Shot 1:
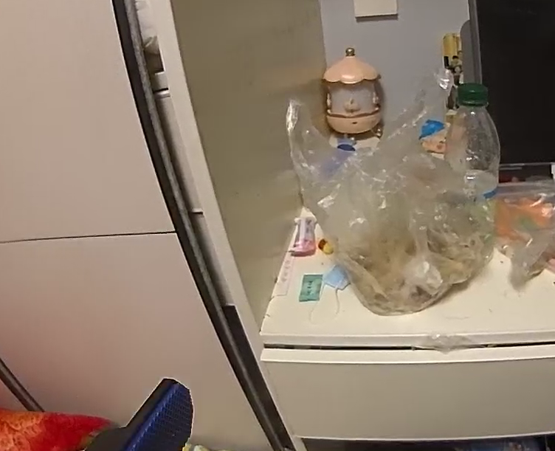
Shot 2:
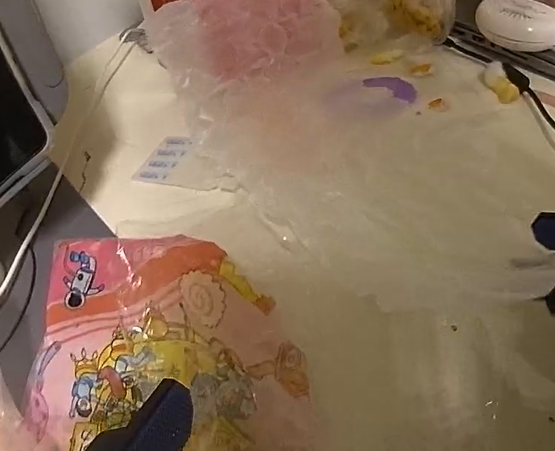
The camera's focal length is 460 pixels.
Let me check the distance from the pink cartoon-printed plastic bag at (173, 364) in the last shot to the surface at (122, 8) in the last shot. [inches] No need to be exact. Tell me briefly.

About 19 in.

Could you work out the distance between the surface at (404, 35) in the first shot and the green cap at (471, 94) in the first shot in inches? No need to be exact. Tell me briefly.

Around 19 in.

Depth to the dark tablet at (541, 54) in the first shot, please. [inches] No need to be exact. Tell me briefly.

Depth: 20 in.

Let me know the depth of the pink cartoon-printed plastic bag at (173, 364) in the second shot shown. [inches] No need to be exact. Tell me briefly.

Somewhere near 8 in.

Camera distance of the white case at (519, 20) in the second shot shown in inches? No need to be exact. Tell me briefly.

Estimated at 11 in.

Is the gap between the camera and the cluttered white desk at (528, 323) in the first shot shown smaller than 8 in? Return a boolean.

false

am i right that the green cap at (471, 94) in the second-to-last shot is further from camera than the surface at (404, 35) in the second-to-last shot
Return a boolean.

false

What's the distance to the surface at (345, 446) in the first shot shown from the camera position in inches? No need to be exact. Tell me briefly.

38 in from the camera.

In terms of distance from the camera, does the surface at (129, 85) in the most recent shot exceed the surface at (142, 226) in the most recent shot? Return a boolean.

true

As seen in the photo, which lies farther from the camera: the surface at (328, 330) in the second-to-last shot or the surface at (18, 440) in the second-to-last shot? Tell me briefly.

The surface at (18, 440) in the second-to-last shot is the farther one.

